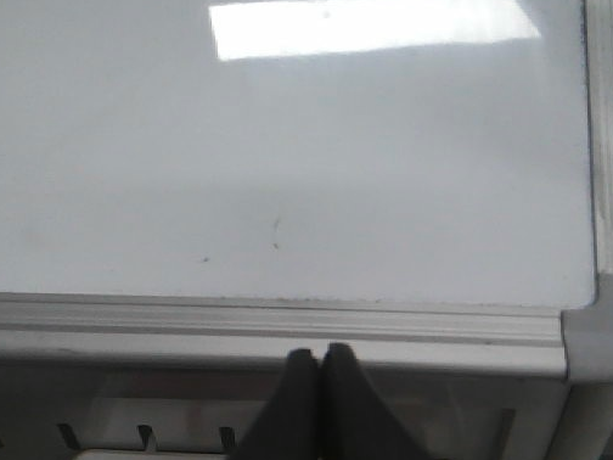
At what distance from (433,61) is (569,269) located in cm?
8.0

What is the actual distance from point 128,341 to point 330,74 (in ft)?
0.351

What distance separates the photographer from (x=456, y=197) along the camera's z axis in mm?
189

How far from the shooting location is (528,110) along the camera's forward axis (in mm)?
193

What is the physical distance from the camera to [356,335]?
0.178 metres

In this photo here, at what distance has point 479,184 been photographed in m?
0.189

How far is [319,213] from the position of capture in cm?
19.0

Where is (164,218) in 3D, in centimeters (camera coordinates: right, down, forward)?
(-4.5, -0.4, 19.2)

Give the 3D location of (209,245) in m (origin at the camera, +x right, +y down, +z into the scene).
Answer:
(-0.031, 0.005, 0.190)

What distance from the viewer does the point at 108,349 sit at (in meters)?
0.183

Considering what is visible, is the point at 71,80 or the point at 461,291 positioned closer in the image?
the point at 461,291

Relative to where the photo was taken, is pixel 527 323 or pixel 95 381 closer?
pixel 527 323

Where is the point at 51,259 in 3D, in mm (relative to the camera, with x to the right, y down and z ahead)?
(-80, 9, 191)

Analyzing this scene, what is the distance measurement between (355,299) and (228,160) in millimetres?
62

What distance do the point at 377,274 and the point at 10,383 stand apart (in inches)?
5.70

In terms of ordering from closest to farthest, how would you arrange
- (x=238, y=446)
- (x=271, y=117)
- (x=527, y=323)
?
(x=238, y=446) < (x=527, y=323) < (x=271, y=117)

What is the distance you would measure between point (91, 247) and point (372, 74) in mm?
107

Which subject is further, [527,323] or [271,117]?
[271,117]

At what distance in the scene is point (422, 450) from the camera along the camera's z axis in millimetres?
77

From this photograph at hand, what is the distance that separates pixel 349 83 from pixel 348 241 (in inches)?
2.11

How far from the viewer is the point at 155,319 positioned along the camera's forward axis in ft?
0.605

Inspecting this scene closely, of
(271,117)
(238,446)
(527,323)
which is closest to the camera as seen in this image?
(238,446)

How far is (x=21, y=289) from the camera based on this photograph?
0.190m
